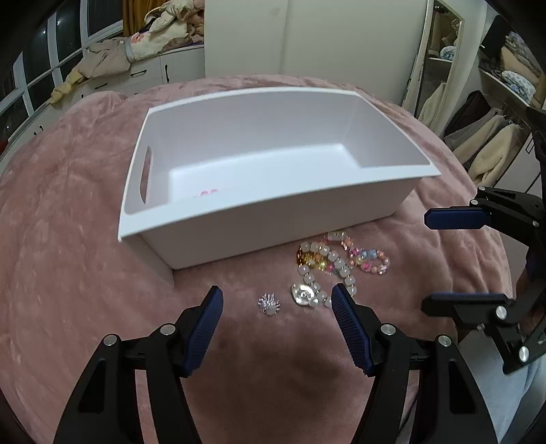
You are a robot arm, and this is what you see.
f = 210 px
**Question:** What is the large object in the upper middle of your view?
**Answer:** It is an open white box.

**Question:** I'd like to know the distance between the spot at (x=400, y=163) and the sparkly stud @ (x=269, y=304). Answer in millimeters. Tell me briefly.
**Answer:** Close to 226 mm.

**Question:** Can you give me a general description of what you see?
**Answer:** A pinkish fabric surface holds an open white container and a few small pieces of jewelry, including beaded strands. Black gripper parts reach in from the bottom and right edges. Behind, there are pale cabinets or drawers with clothes or fabric piled around.

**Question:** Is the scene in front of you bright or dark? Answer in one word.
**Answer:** Bright

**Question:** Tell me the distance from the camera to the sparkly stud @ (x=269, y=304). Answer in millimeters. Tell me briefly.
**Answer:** Looks like 184 mm.

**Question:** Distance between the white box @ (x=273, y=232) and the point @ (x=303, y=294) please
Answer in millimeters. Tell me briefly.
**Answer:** Approximately 64 mm.

